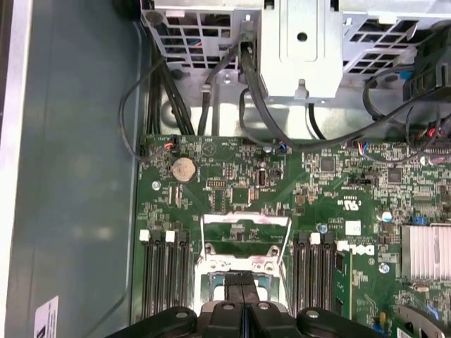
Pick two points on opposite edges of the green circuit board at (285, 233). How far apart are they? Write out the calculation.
Actual size ≈ 22.6 cm
Opposite edges: (136, 227), (404, 239)
Size in the image = sqrt((404 - 136)^2 + (239 - 227)^2) = 268 px
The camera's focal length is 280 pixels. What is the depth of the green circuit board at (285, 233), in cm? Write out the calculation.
Depth = focal length * actual size / size in the image = 280 * 22.6 / 268 = 23.6 cm
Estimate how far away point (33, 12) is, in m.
0.10
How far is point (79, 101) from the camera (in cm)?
14.8
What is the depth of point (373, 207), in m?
0.24
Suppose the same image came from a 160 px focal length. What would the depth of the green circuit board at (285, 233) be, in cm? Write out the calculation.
Depth = focal length * actual size / size in the image = 160 * 22.6 / 268 = 13.5 cm
